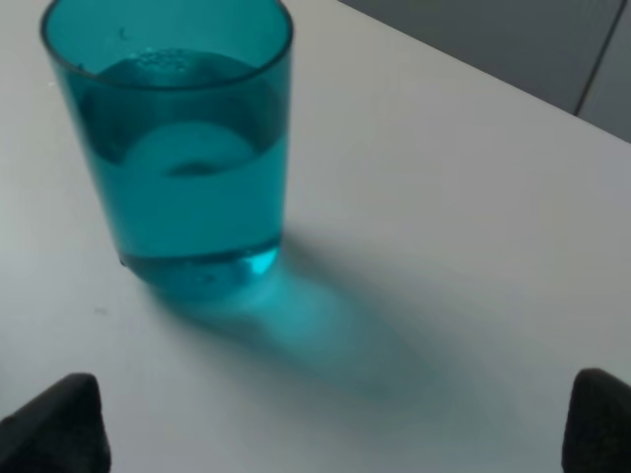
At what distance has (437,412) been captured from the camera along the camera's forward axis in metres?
0.22

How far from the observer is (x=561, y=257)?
27.1cm

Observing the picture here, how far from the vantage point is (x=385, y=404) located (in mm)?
220

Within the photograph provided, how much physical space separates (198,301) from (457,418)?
4.26 inches

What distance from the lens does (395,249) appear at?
10.46 inches

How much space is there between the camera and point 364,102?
327mm

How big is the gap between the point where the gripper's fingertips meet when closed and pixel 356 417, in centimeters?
10.2

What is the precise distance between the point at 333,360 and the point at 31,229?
0.455ft

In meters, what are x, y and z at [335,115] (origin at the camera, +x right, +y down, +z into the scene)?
(0.009, -0.065, 0.318)

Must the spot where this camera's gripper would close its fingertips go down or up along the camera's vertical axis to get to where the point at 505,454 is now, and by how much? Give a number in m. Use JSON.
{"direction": "down", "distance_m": 0.046}

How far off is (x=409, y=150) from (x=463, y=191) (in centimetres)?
3.6

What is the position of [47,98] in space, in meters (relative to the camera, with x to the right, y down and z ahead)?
(-0.137, -0.071, 0.307)

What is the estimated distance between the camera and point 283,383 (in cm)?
22.1

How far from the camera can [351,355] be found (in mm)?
231

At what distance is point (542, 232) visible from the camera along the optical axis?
0.28 m

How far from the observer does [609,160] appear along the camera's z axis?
1.030 feet

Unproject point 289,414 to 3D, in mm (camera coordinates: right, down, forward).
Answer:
(-10, 63, 214)

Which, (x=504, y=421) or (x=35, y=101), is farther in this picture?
(x=35, y=101)

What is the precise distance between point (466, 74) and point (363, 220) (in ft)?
0.43

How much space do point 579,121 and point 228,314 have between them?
0.22 metres

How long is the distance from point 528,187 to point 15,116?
10.00 inches

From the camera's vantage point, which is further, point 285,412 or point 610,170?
point 610,170

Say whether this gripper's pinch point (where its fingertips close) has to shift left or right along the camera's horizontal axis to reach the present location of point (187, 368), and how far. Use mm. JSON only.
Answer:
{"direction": "left", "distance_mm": 50}

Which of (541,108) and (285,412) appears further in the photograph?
(541,108)

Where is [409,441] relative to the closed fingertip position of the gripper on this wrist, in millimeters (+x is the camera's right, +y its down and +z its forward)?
(30, 42, 92)
